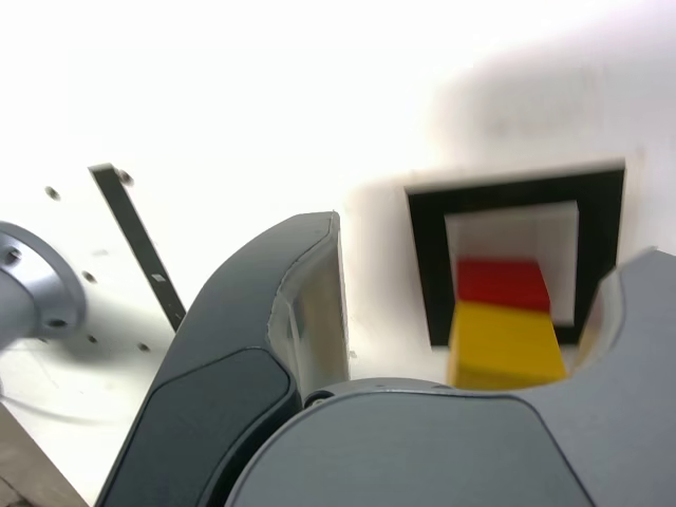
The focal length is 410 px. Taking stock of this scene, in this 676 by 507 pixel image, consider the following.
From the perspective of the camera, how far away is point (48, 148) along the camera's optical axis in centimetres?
25.5

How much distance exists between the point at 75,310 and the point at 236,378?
0.999ft

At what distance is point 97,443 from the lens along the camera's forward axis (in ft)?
1.440

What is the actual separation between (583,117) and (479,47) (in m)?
0.054

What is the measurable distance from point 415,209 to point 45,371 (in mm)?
387

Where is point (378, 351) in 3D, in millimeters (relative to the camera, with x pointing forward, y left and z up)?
(271, -29, -64)

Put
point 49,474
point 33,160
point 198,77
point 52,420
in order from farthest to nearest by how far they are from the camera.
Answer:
point 49,474
point 52,420
point 33,160
point 198,77

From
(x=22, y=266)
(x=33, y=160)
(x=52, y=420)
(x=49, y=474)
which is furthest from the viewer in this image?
(x=49, y=474)

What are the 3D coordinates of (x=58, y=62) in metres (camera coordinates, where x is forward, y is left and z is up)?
(0.224, 0.151, 0.105)

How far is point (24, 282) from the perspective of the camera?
0.293 meters

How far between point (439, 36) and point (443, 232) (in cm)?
9.3

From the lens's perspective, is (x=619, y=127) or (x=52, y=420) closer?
(x=619, y=127)

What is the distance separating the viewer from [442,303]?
240 mm

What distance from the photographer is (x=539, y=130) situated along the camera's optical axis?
182 millimetres

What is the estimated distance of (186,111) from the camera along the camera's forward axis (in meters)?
0.219

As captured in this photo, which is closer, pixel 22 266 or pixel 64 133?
pixel 64 133

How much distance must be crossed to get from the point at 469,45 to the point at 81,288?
0.309 metres

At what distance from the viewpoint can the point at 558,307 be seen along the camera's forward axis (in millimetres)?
223

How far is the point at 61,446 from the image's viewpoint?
46.6 cm

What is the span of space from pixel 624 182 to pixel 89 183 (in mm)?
297

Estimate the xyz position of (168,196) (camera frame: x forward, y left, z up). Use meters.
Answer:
(0.250, 0.101, 0.035)

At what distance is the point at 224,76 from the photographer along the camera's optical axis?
20.5 centimetres

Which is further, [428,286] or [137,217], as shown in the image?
[137,217]
